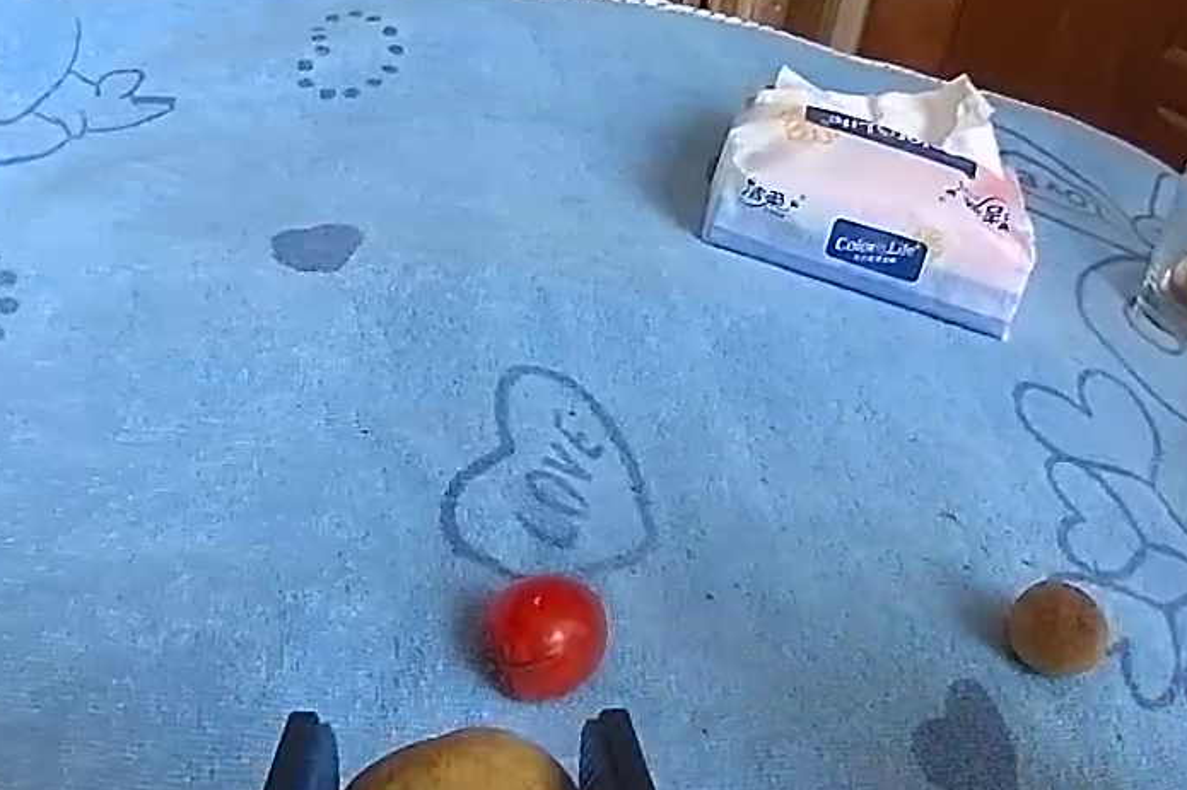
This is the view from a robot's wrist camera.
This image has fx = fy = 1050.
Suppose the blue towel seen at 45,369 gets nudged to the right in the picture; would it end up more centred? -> Yes
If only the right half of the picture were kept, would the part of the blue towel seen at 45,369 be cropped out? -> Yes
